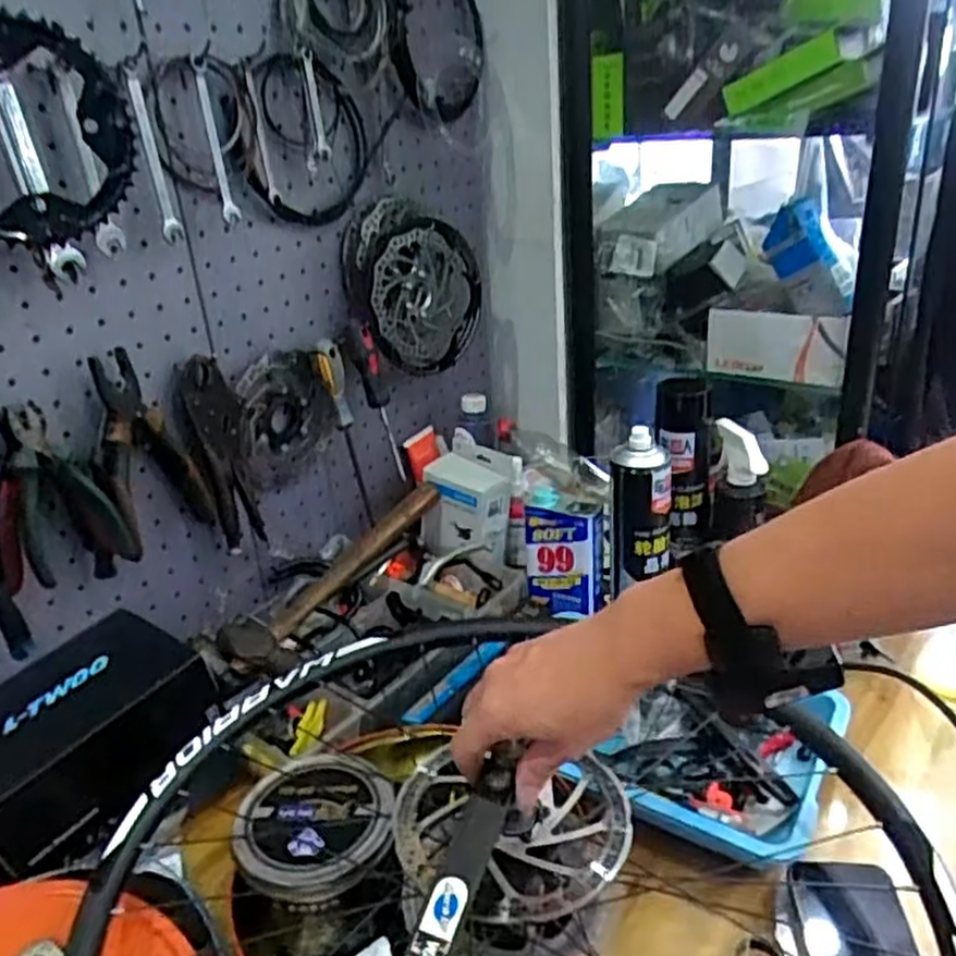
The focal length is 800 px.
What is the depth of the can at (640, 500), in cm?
86.6
